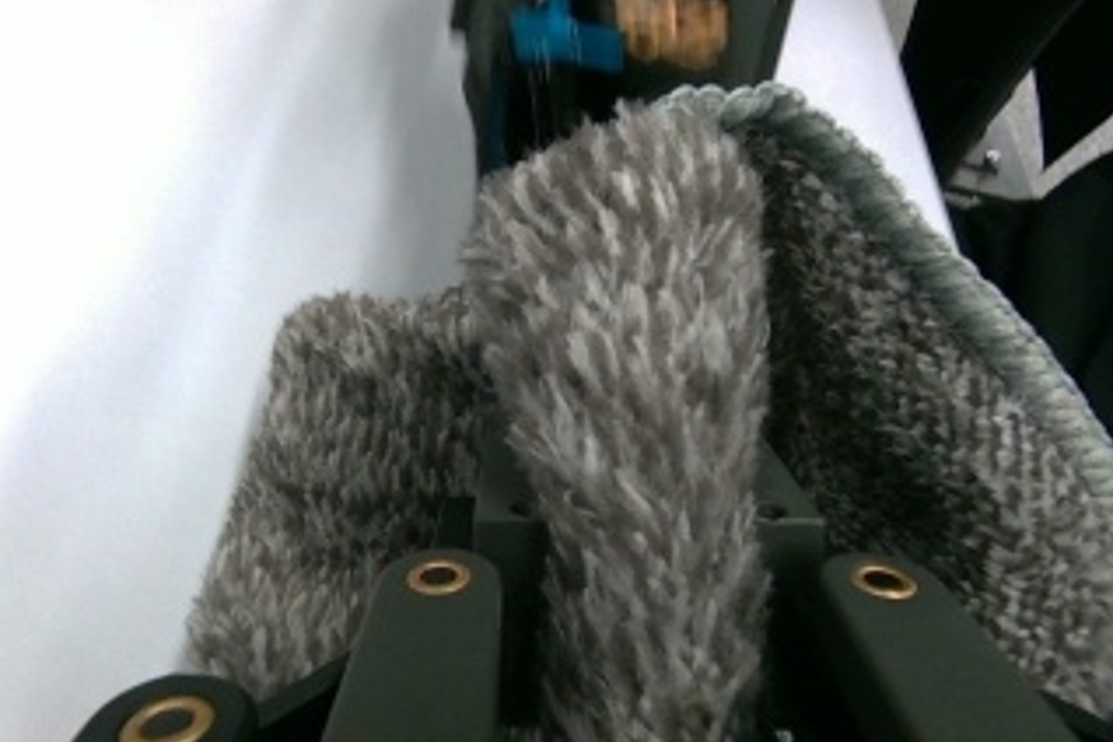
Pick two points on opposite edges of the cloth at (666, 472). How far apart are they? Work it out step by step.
True span ≈ 12.3 cm
Endpoints: (191, 618), (1052, 355)
Span in the image = √((1052 − 191)² + (618 − 355)²) = 900 px
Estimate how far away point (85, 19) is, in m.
0.19
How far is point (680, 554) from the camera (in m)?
0.07
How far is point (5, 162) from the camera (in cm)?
16.1
